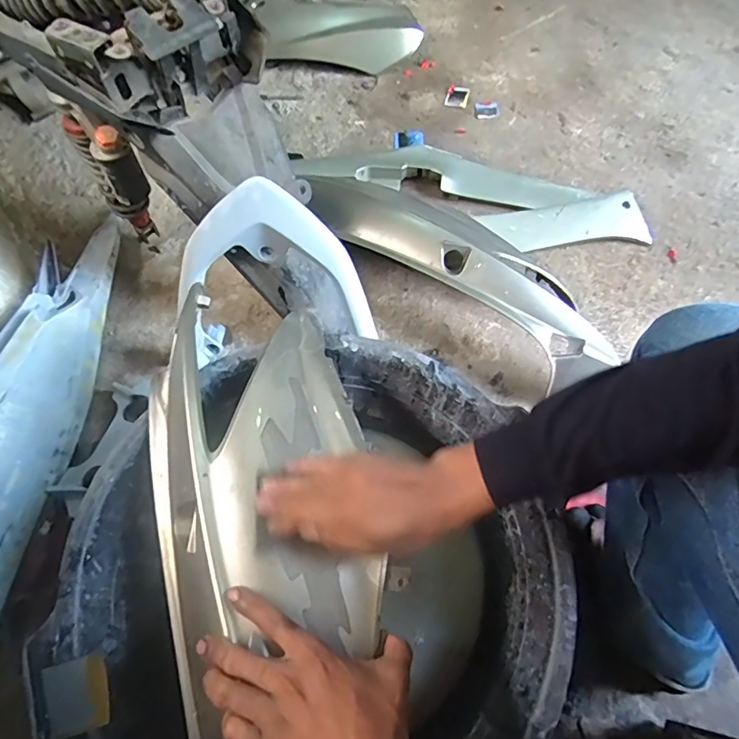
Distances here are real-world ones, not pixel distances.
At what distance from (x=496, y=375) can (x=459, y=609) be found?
0.376 meters

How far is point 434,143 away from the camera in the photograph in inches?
41.18

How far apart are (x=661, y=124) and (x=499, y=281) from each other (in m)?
0.635

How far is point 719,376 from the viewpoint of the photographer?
0.313 metres

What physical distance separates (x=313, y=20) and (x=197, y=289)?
86.7 centimetres

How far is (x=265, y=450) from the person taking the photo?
17.56 inches

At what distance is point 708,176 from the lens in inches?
38.60

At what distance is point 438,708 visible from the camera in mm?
533

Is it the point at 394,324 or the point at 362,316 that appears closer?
the point at 362,316

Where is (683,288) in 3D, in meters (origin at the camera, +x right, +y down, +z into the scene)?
(0.547, -0.141, 0.876)

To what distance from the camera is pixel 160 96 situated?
58.4 cm

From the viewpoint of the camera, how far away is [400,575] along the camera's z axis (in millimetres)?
420

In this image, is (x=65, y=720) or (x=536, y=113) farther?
(x=536, y=113)

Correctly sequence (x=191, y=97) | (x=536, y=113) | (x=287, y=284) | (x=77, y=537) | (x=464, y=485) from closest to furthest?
(x=464, y=485)
(x=77, y=537)
(x=191, y=97)
(x=287, y=284)
(x=536, y=113)

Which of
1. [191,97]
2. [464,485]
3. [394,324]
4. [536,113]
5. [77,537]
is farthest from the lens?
[536,113]

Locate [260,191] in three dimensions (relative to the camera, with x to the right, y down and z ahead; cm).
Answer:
(-12.9, -21.1, 59.4)

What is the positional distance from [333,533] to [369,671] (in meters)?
0.100

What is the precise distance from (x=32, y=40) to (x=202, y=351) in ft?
1.396

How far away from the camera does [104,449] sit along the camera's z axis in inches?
28.34

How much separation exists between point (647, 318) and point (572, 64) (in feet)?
2.092

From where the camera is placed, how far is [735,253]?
0.902 metres

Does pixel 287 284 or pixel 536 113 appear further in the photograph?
pixel 536 113

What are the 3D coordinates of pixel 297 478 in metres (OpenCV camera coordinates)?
(-0.059, 0.090, 0.417)
